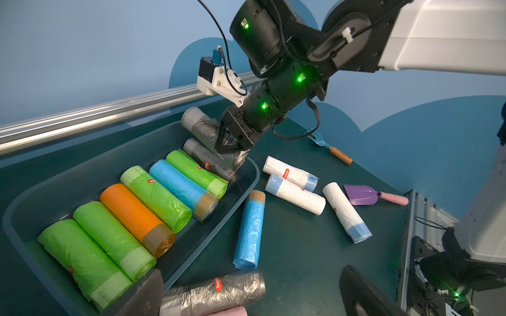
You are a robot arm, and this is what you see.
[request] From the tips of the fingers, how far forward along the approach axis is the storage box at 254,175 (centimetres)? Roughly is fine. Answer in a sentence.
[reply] In the gripper's forward direction, the gap from the tips to the storage box at 254,175 measures 28 centimetres.
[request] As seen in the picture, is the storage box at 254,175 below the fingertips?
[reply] No.
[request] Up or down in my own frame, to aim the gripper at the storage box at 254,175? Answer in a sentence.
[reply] To aim directly at the storage box at 254,175, the end effector must shift, in its own frame, down.
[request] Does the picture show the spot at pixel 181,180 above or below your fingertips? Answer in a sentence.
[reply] The spot at pixel 181,180 appears above the fingertips in the picture.
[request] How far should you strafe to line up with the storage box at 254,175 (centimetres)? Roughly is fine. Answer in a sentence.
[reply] The left-right offset of the storage box at 254,175 with respect to the end effector is 1 centimetre to the right.
